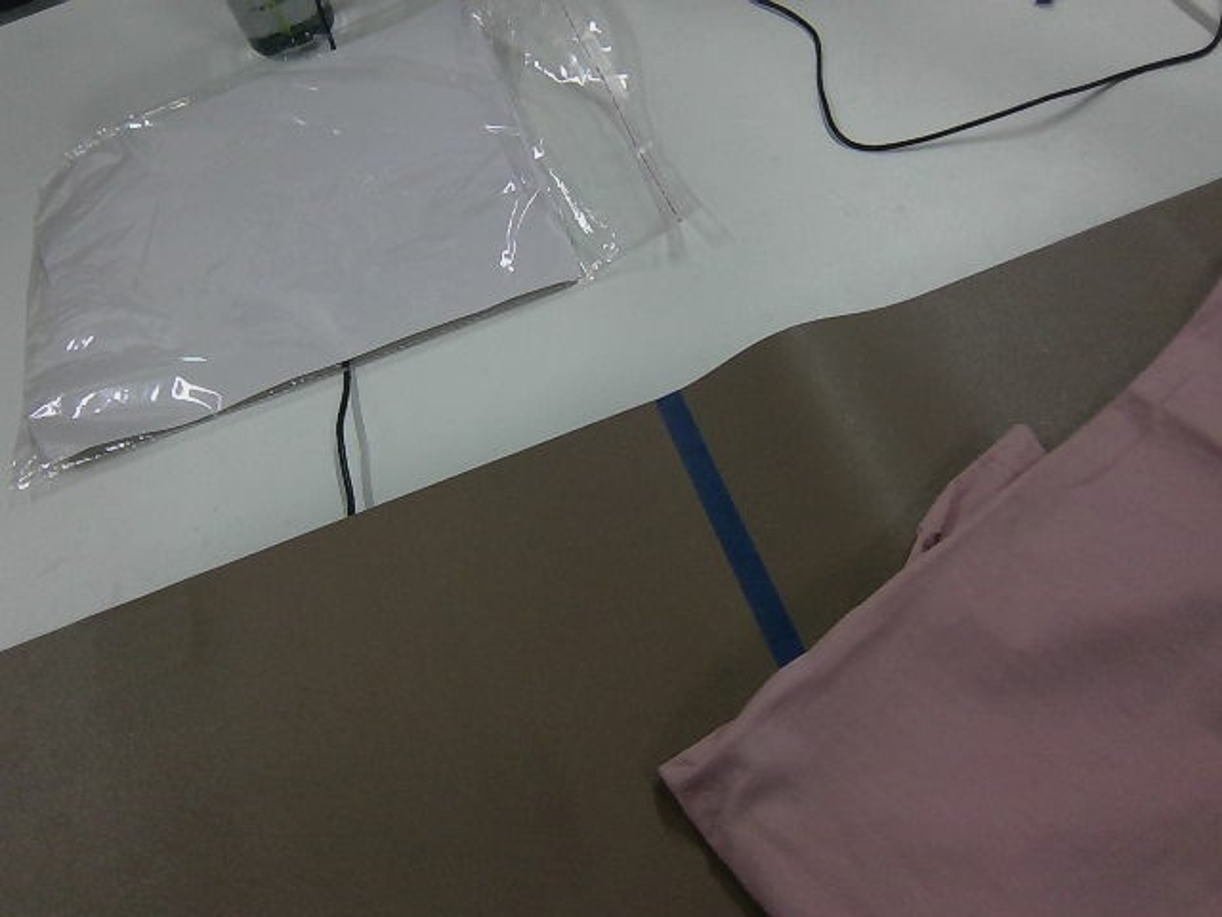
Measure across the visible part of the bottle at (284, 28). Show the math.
Actual size ≈ 6.4 cm
Edges: (243, 28), (329, 28)
Size in the image = 329 - 243 = 86 px
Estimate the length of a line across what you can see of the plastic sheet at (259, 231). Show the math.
Actual size ≈ 41.8 cm
Edges: (30, 316), (633, 93)
Size in the image = √((633 - 30)² + (316 - 93)²) = 643 px
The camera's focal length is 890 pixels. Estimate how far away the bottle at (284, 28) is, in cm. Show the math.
Distance = focal length × actual size / size in the image = 890 × 6.4 / 86 = 66.2 cm
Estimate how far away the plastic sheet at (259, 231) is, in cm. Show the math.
Distance = focal length × actual size / size in the image = 890 × 41.8 / 643 = 57.9 cm
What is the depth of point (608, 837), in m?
0.26
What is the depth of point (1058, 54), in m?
0.54
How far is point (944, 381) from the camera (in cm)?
31.9
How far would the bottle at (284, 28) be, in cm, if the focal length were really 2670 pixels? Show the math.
Distance = focal length × actual size / size in the image = 2670 × 6.4 / 86 = 198.7 cm
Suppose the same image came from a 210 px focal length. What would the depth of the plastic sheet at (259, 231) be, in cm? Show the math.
Distance = focal length × actual size / size in the image = 210 × 41.8 / 643 = 13.7 cm
